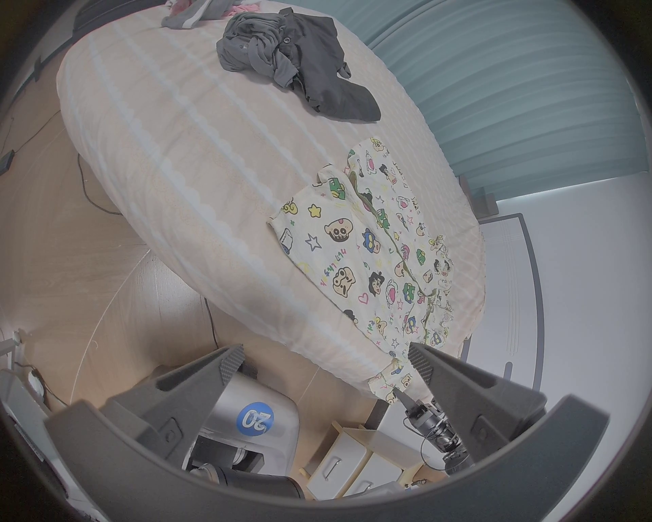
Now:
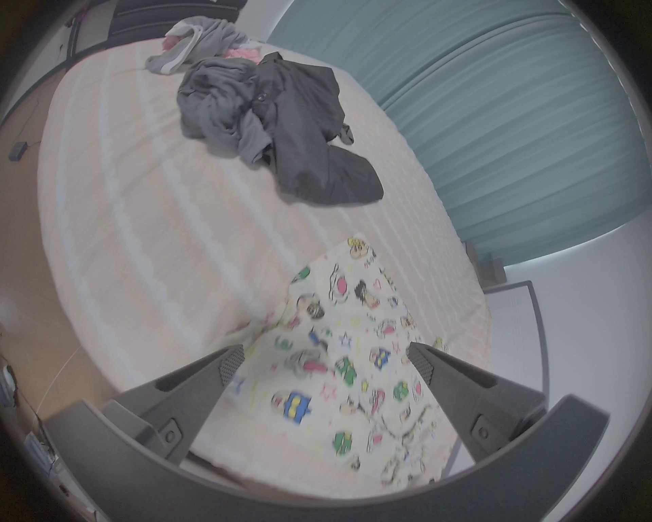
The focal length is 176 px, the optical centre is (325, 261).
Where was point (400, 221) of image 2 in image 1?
[396, 140]
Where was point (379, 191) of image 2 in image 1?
[377, 113]
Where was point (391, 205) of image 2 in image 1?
[387, 127]
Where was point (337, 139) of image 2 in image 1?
[338, 72]
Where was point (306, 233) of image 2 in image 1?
[330, 135]
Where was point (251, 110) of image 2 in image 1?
[278, 50]
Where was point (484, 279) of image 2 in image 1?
[477, 211]
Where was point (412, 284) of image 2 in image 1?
[411, 189]
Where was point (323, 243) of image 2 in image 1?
[342, 144]
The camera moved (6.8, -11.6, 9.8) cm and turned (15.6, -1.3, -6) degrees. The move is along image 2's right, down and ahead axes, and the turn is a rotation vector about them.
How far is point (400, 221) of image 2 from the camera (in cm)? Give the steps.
In image 1: (396, 140)
Lens distortion: too large to triangulate
Estimated depth: about 49.0 cm
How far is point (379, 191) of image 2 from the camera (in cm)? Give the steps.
In image 1: (377, 113)
Lens distortion: too large to triangulate
Estimated depth: about 39.4 cm
